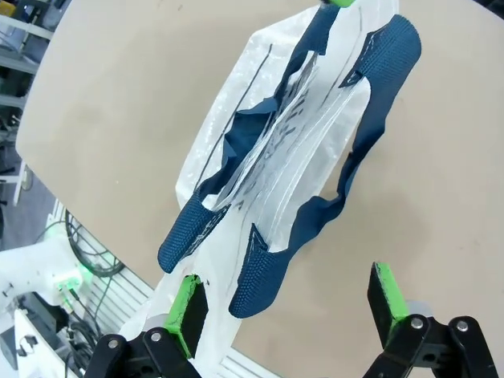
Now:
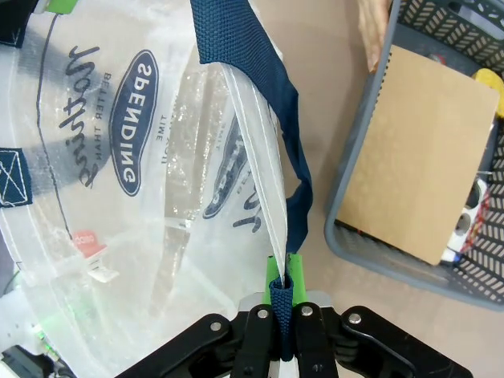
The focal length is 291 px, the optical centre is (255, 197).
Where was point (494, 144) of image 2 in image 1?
out of view
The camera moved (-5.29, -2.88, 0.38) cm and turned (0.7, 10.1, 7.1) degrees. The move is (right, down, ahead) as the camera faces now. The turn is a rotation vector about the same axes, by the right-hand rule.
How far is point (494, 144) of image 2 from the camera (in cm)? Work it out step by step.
Same point in image 1: out of view, so can't triangulate
Depth by eye ≈ 29.7 cm
